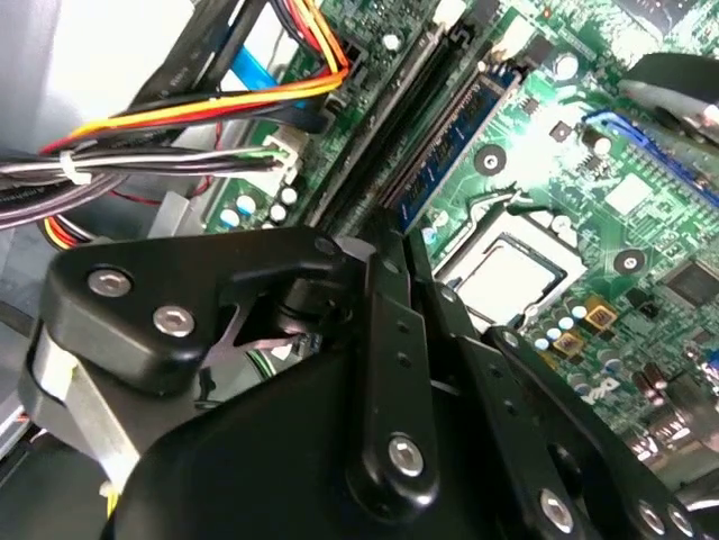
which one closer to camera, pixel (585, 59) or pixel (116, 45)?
pixel (585, 59)
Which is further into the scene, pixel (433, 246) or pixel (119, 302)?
pixel (433, 246)
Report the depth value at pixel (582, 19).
141 millimetres
